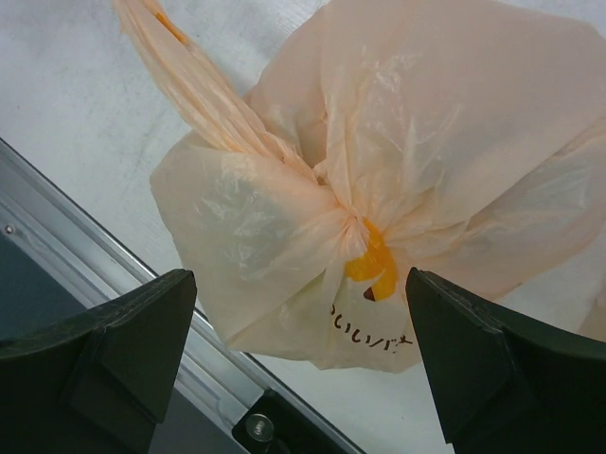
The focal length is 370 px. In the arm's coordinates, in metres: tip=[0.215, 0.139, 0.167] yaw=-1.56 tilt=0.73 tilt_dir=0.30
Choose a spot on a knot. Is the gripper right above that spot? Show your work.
Knot: pixel (352, 232)
Where the gripper would land: (313, 251)
Error right in the picture: about 0.019 m
Error up in the picture: about 0.009 m
Picture right, in the arm's axes = (cos(yaw), sin(yaw)) = (cos(-1.56), sin(-1.56)) = (0.011, -1.000)
Picture up, in the arm's axes = (-sin(yaw), cos(yaw)) = (1.000, 0.011)
Move = error right * picture right + error up * picture up = 0.019 * (0.011, -1.000) + 0.009 * (1.000, 0.011) = (0.009, -0.019) m
Goal = tip + move = (0.215, 0.139) + (0.009, -0.019) = (0.224, 0.120) m
Distance to move = sqrt(0.009^2 + (-0.019)^2) = 0.021 m
Lined up (within 0.02 m)? 0.021 >= 0.02, so no
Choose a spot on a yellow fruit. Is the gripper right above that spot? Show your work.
Yellow fruit: pixel (374, 270)
Where the gripper would land: (313, 251)
Error right in the picture: about 0.030 m
Error up in the picture: about -0.009 m
Picture right, in the arm's axes = (cos(yaw), sin(yaw)) = (cos(-1.56), sin(-1.56)) = (0.011, -1.000)
Picture up, in the arm's axes = (-sin(yaw), cos(yaw)) = (1.000, 0.011)
Move = error right * picture right + error up * picture up = 0.030 * (0.011, -1.000) + (-0.009) * (1.000, 0.011) = (-0.009, -0.030) m
Goal = tip + move = (0.215, 0.139) + (-0.009, -0.030) = (0.206, 0.109) m
Distance to move = sqrt((-0.009)^2 + (-0.030)^2) = 0.031 m
Lined up (within 0.02 m)? 0.031 >= 0.02, so no
